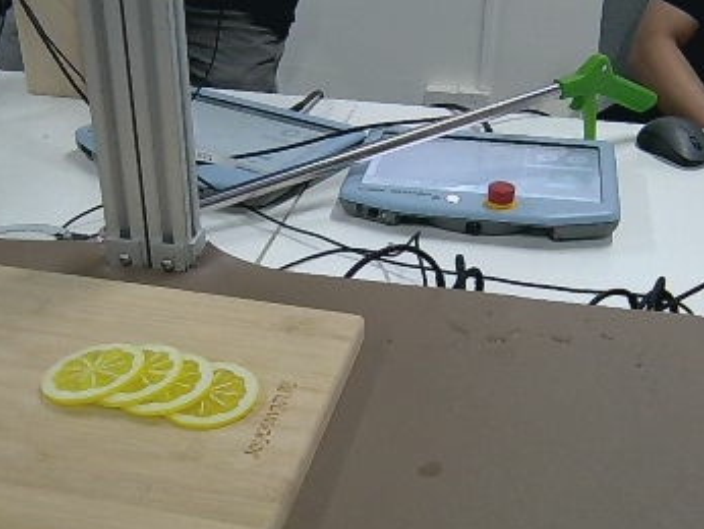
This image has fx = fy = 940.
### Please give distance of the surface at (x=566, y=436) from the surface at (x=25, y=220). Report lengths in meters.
0.681 m

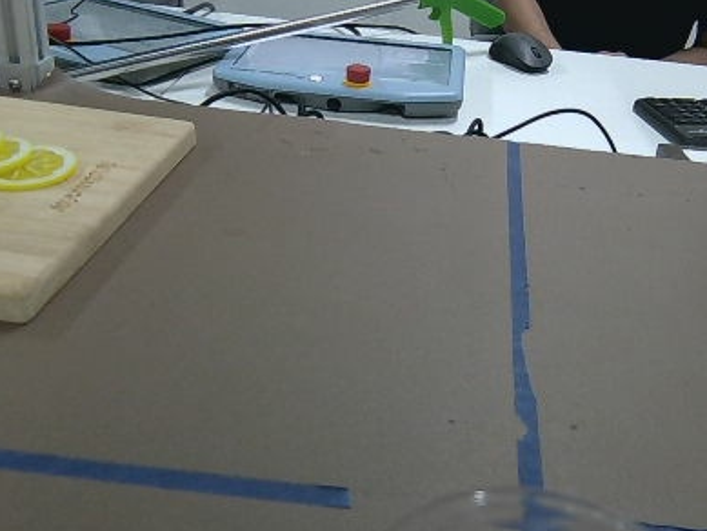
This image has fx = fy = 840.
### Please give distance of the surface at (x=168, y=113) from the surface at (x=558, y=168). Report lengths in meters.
0.302 m

